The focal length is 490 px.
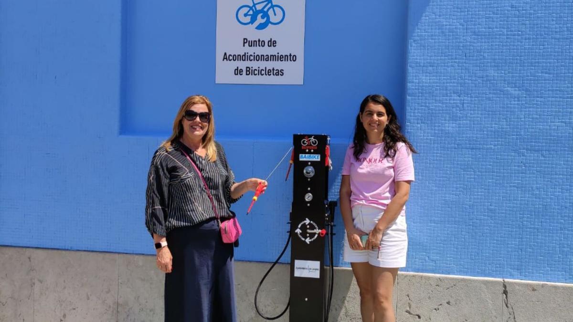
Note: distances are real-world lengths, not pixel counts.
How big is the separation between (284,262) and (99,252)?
1660 mm

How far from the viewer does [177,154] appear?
2.93 metres

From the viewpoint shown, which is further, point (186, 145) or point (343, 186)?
point (343, 186)

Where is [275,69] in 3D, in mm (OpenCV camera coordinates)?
(-91, -778, 4133)

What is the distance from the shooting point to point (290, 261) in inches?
149

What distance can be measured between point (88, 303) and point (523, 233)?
3696 millimetres

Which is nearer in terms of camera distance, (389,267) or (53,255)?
(389,267)

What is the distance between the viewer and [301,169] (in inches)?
137

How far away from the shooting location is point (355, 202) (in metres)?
3.40

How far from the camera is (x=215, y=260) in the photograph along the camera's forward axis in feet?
9.84

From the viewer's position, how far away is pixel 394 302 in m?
3.86

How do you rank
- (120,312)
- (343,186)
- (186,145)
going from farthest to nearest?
(120,312) > (343,186) > (186,145)

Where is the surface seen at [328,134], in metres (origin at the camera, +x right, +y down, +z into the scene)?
(0.35, -0.22, 4.06)

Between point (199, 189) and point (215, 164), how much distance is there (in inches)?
8.6

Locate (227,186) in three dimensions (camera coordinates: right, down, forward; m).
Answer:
(-0.39, 0.17, 3.17)

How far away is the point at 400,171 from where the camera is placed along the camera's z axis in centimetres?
331

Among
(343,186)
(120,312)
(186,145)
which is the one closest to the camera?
(186,145)

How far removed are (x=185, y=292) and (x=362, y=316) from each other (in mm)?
1339

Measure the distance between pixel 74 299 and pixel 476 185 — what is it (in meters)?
3.57

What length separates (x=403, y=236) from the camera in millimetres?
3367

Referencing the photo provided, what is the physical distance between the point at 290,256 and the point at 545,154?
2.10 meters

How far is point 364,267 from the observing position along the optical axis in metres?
3.42
